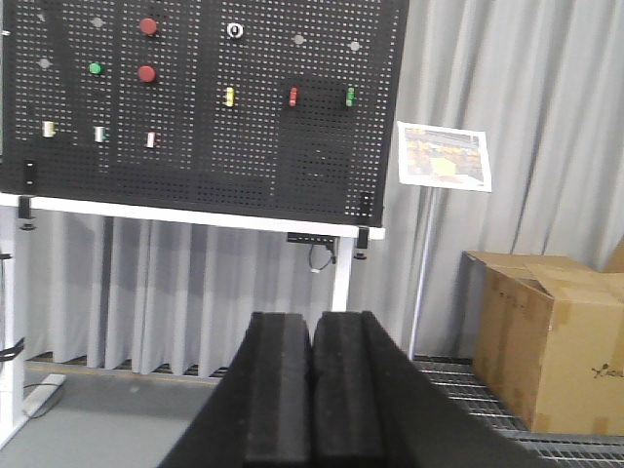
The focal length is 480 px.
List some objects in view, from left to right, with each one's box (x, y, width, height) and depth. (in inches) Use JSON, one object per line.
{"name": "black pegboard", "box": [0, 0, 409, 226], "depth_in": 47.0}
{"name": "grey curtain", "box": [20, 0, 604, 375], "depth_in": 76.7}
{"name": "white cylinder", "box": [42, 121, 15, 17], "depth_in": 46.5}
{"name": "green round knob", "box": [89, 62, 14, 13], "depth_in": 45.3}
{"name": "white cylinder", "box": [95, 127, 12, 16], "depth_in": 46.6}
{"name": "red round knob", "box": [138, 65, 19, 18], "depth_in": 45.1}
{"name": "red round knob", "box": [139, 18, 19, 18], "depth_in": 44.4}
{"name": "white cylinder", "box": [146, 132, 11, 16], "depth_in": 46.7}
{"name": "paper sign", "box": [398, 122, 93, 70], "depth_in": 56.5}
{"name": "brown cardboard box", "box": [469, 253, 155, 182], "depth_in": 56.9}
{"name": "brown cardboard box", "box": [604, 237, 20, 36], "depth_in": 76.5}

